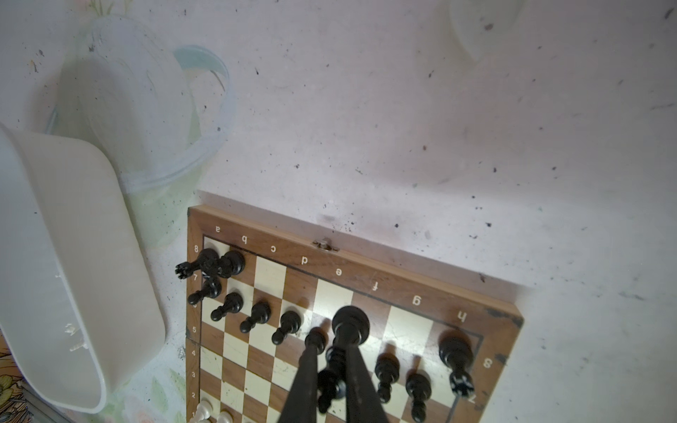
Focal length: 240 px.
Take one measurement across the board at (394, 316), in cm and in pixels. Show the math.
Actual size ≈ 25.4 cm
Edge pixels: (186, 313), (523, 319)
Apparent size = √((523 - 186)² + (319 - 313)²) = 337 px
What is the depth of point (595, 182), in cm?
11.8
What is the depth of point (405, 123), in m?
0.141
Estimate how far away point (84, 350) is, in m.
0.281
